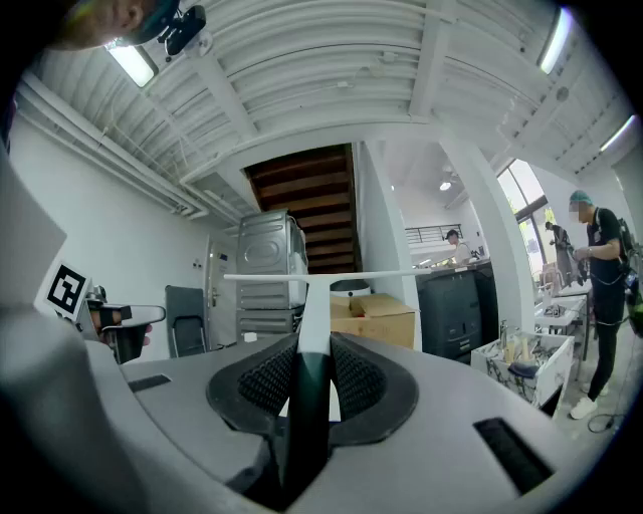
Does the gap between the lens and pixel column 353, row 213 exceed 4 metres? No.
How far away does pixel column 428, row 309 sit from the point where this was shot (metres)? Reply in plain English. Pixel column 428, row 309 sits 1.000 metres from the camera.
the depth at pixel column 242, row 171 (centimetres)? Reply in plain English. Pixel column 242, row 171 has a depth from the camera of 149.0 centimetres.
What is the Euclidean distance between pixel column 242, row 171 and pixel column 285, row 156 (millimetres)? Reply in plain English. Pixel column 242, row 171 and pixel column 285, row 156 are 536 millimetres apart.
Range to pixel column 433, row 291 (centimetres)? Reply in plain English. Pixel column 433, row 291 has a depth from the camera of 96.7 centimetres.
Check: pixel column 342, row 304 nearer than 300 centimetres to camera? Yes.
